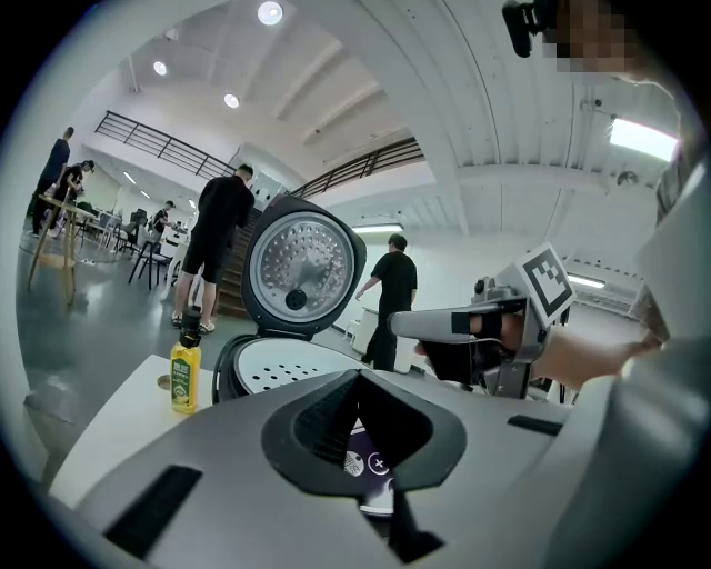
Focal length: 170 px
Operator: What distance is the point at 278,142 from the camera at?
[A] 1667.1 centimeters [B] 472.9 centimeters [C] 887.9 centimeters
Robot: B
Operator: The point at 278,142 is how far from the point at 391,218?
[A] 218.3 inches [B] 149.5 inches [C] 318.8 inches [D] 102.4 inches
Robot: A
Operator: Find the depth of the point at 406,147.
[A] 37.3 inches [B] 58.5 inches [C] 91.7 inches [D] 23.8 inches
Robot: C
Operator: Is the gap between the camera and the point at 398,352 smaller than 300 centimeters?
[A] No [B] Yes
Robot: B
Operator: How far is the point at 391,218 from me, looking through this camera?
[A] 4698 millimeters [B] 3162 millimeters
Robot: B
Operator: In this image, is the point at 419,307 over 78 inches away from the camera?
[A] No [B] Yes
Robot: B
